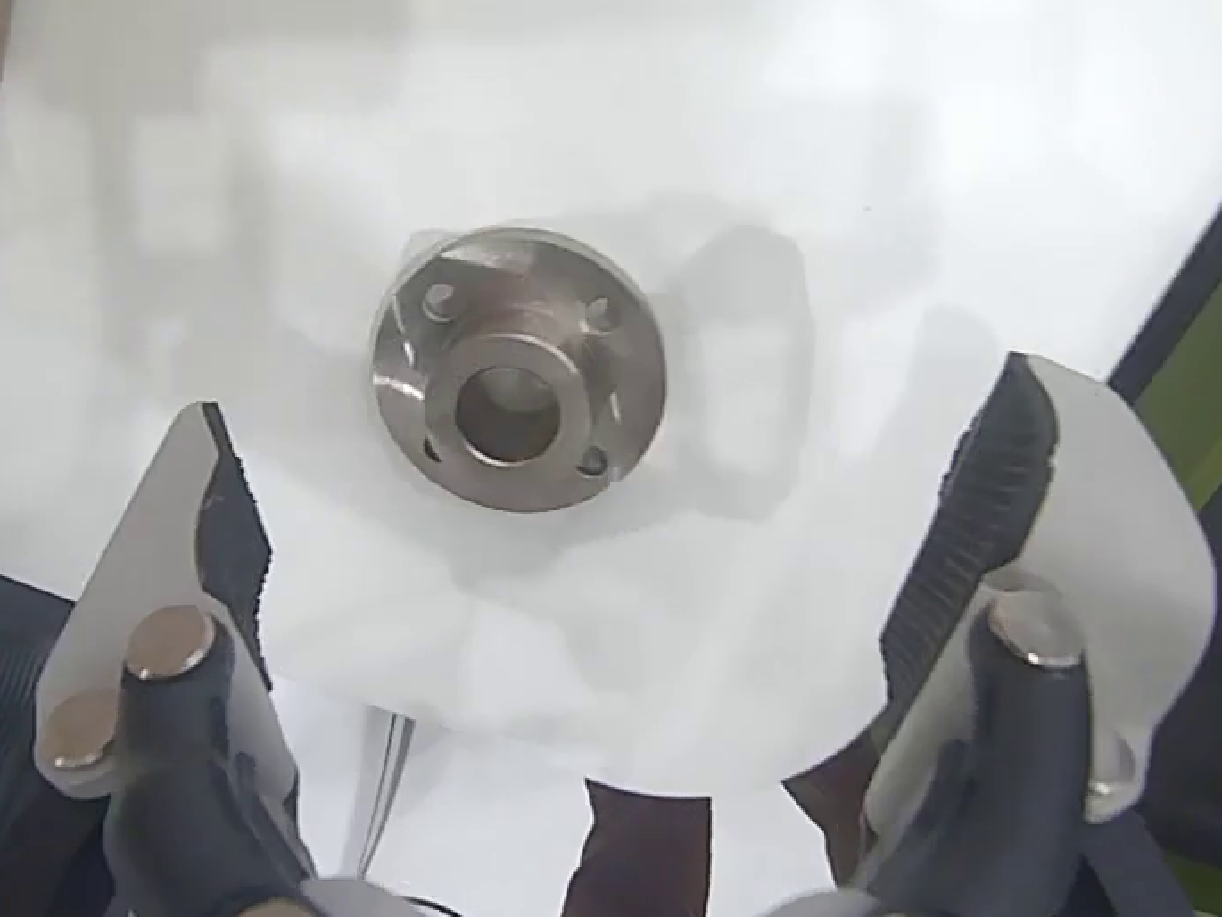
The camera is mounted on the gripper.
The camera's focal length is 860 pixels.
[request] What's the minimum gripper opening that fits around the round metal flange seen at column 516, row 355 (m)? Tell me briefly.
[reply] I'd estimate 0.055 metres.
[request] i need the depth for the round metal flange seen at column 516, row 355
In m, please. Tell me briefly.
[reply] Looks like 0.151 metres.
